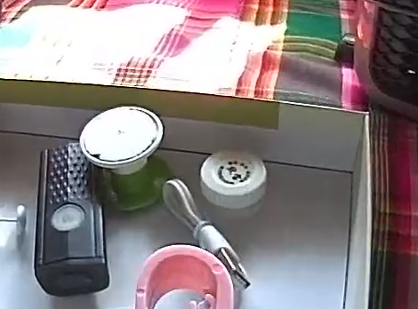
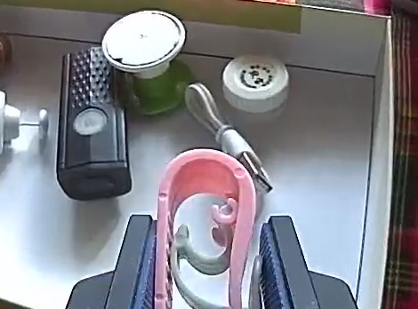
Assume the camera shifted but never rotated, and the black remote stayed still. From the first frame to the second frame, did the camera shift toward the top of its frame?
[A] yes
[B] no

B

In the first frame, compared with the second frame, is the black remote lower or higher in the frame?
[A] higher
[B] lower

B

